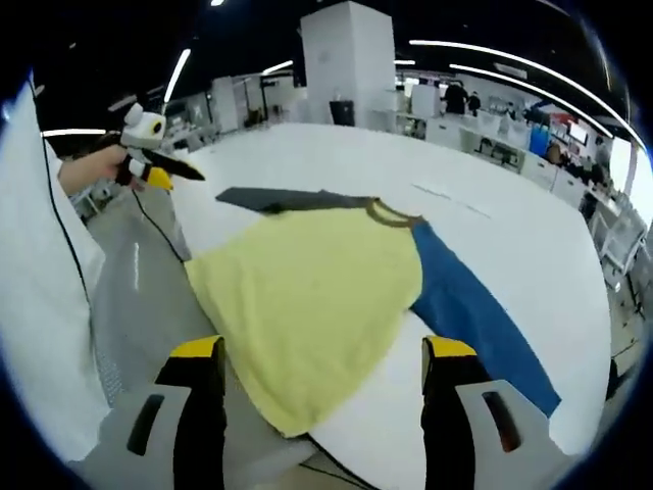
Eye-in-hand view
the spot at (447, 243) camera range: 369 millimetres
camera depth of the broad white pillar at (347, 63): 2133 millimetres
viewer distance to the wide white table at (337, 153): 834 millimetres
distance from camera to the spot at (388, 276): 322 millimetres
